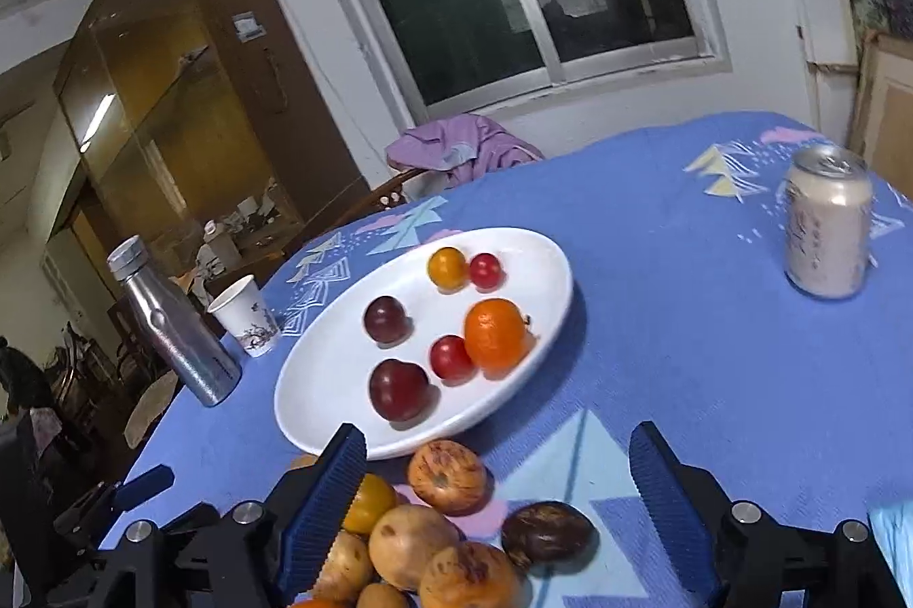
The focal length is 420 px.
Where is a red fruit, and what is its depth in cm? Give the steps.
Position in the image: (449, 359)
Endpoints: (440, 338), (459, 381)
Size in the image = √((459 - 440)² + (381 - 338)²) = 47 px
Real size ≈ 3.1 cm
Distance = focal length × real size / size in the image = 420 × 3.1 / 47 = 27.7 cm
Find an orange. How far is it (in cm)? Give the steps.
Position in the image: (495, 329)
Endpoints: (465, 343), (526, 328)
Size in the image = √((526 - 465)² + (343 - 328)²) = 63 px
Real size ≈ 3.9 cm
Distance = focal length × real size / size in the image = 420 × 3.9 / 63 = 26.0 cm
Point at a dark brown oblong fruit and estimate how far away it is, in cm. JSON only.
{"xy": [539, 531], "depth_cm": 15.8}
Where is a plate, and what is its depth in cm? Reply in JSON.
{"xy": [321, 390], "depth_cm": 33.5}
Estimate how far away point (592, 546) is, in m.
0.173
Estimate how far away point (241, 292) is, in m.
0.422
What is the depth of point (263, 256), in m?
1.139
